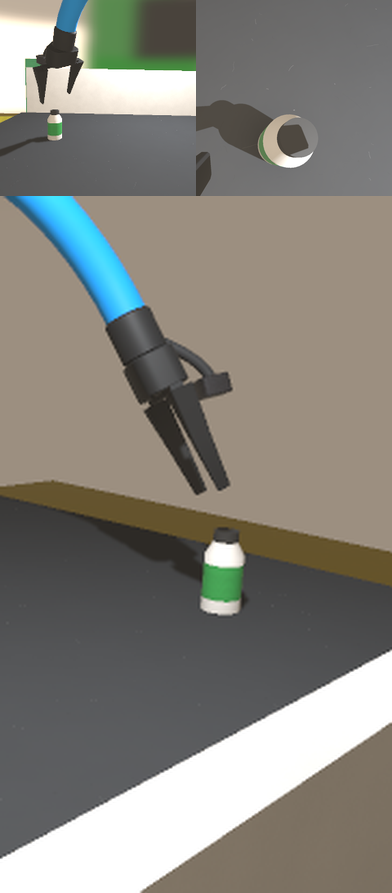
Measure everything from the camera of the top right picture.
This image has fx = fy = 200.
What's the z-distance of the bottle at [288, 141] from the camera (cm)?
Roughly 14.9cm from the viewpoint.
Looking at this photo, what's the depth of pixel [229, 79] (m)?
I'd estimate 0.248m.
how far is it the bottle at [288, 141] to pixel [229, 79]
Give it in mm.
Around 136mm.
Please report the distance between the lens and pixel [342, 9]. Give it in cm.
It's roughly 32.7cm from the lens.
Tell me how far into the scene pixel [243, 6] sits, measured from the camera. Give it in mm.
Somewhere near 282mm.
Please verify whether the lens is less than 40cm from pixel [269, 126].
yes
